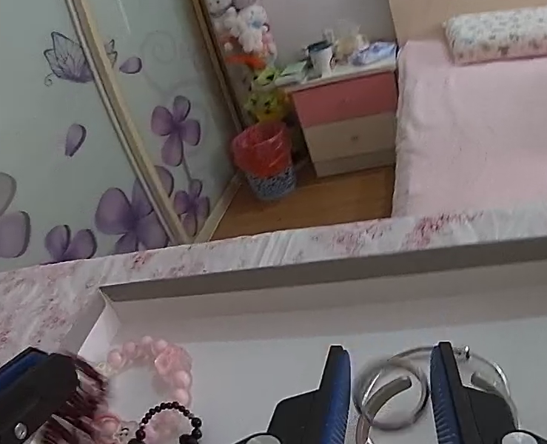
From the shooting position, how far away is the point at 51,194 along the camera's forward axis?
4.088 feet

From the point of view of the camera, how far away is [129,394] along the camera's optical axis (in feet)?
0.85

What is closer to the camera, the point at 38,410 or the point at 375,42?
the point at 38,410

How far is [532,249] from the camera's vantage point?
8.17 inches

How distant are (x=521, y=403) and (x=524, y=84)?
51.19 inches

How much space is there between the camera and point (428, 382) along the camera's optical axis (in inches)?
7.64

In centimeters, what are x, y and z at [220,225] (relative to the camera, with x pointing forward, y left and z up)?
(204.4, 24.1, -1.3)

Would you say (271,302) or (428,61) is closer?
(271,302)

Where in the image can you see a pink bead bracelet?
(148, 360)

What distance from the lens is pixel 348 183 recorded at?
1959mm

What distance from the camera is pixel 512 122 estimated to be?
3.356 feet

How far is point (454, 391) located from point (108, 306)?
0.28m

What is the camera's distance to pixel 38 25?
3.930ft

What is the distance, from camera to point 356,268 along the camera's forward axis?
0.811 feet

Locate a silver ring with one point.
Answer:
[388,393]

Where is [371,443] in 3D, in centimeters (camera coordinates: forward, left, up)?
(17.6, -3.8, -9.5)

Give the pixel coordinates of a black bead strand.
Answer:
(170, 426)

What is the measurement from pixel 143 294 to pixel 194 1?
6.850 feet

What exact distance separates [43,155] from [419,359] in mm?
1299
